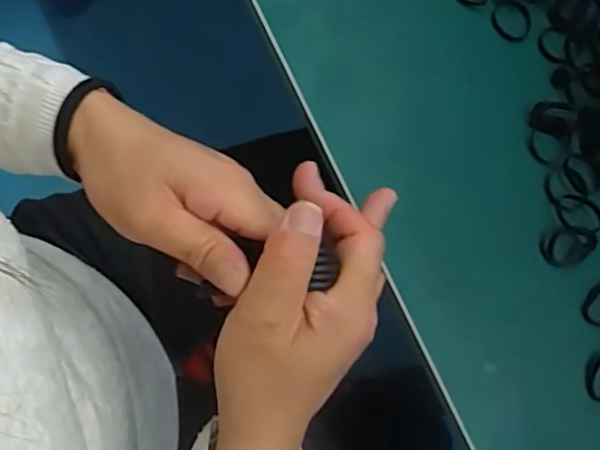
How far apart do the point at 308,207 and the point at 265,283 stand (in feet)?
0.123

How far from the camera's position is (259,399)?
0.804 feet

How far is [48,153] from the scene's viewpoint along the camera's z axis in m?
0.285

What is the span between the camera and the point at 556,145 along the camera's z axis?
36.9 cm

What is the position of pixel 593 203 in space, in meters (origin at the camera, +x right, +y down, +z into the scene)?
(0.178, -0.013, 0.360)

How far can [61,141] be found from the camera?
27.9 centimetres

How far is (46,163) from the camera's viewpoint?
0.291m

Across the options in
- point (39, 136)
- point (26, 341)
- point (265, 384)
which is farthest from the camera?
point (39, 136)

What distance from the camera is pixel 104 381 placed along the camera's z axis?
0.996 ft

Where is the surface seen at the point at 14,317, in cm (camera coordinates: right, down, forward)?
(-9.9, 3.2, 19.9)

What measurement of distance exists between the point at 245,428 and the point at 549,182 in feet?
0.786

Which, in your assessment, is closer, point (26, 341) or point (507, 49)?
point (26, 341)

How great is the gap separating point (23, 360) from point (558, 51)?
0.356 meters

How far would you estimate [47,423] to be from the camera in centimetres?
19.3

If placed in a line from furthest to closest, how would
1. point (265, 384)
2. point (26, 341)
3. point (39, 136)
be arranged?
point (39, 136) > point (265, 384) > point (26, 341)

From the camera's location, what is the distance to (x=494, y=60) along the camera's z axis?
0.386 m

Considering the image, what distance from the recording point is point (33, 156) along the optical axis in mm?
288

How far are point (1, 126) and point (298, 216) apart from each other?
0.506 feet

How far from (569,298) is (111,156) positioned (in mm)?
271

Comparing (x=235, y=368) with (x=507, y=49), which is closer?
(x=235, y=368)

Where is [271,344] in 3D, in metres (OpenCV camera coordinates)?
(-0.012, 0.050, 0.243)

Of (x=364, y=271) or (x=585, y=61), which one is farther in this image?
(x=585, y=61)
